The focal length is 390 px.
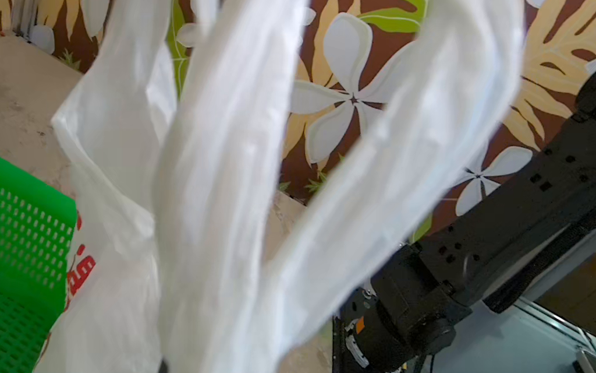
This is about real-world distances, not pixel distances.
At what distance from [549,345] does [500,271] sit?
46.7 cm

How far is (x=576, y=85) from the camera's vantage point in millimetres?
681

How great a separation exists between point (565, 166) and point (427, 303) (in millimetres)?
173

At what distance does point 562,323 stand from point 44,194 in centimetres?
95.4

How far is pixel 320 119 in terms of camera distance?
2.441 feet

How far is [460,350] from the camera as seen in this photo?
683mm

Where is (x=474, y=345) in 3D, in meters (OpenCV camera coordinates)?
(0.247, 0.217, 0.712)

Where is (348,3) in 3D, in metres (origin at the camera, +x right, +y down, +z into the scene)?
(0.076, -0.275, 0.640)

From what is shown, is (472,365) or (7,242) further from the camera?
(472,365)

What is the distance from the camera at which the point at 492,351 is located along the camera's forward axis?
72.8cm

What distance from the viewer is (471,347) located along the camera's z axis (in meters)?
0.71

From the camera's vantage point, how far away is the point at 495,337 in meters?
0.76

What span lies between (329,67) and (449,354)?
43.8 centimetres

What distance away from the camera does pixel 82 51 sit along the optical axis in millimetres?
722

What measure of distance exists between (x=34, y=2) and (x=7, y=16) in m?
0.06

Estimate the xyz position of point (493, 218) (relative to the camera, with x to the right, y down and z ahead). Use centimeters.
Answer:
(18.0, 2.4, 45.4)

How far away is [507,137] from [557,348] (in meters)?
0.36

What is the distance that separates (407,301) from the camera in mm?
476

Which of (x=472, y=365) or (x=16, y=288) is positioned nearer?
(x=16, y=288)

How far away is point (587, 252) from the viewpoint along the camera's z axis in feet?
2.57
